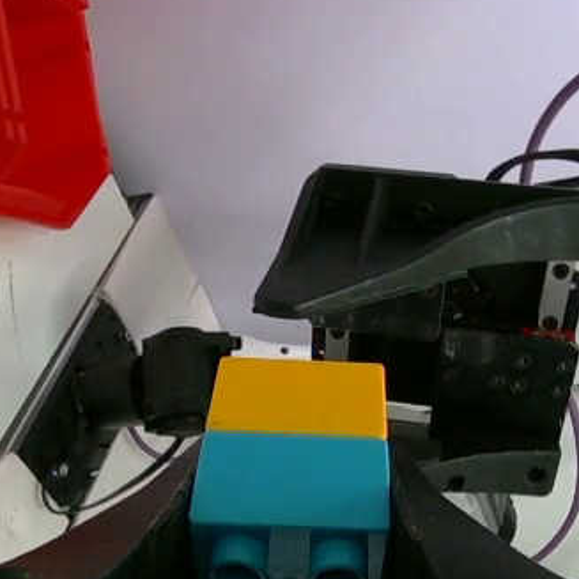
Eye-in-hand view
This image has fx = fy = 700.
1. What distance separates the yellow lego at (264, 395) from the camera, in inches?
About 4.8in.
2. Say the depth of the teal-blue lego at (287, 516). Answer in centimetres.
Depth: 10.4cm.
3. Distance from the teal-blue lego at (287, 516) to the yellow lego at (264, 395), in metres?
About 0.025m.
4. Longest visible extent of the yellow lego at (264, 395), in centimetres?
It measures roughly 3.0cm.
